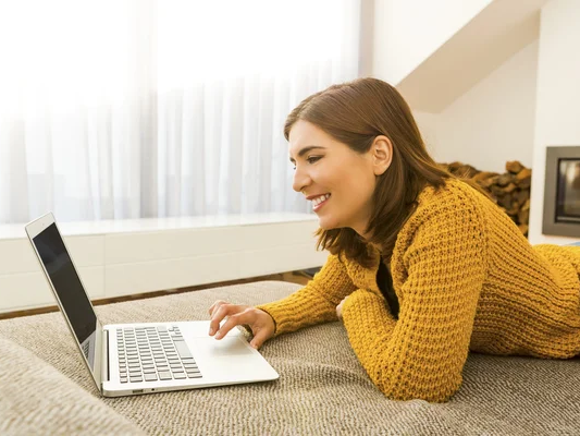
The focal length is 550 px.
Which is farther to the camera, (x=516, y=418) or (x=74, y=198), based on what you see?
(x=74, y=198)

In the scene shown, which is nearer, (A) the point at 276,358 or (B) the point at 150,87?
(A) the point at 276,358

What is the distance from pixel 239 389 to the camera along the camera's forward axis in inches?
33.6

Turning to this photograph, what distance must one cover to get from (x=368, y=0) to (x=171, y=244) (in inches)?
113

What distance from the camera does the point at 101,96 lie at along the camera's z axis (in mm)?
3068

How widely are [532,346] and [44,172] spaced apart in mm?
2610

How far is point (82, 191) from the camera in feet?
10.0

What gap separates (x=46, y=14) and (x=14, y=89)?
427 mm

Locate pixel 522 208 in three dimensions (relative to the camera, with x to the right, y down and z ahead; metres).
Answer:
(1.84, -0.07, 4.33)

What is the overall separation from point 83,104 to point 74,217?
24.5 inches

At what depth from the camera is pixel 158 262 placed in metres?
2.76

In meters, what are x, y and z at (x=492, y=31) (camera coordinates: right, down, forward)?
(1.54, -1.42, 4.18)

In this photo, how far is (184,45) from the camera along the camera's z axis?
3.43 meters

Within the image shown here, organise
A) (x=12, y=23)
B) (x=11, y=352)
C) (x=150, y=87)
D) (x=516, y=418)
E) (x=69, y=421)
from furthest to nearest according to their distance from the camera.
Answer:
(x=150, y=87) → (x=12, y=23) → (x=516, y=418) → (x=11, y=352) → (x=69, y=421)

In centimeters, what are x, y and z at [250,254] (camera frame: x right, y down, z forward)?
(-23, 21, 316)

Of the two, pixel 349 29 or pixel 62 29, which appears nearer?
pixel 62 29

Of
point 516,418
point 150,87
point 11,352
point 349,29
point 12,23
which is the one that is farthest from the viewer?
point 349,29

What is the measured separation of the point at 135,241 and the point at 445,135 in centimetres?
342

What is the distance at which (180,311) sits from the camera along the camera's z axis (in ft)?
4.25

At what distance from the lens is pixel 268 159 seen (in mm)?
3884

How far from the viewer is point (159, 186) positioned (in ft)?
11.2

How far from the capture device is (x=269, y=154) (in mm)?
3886

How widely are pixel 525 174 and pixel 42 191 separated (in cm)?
348
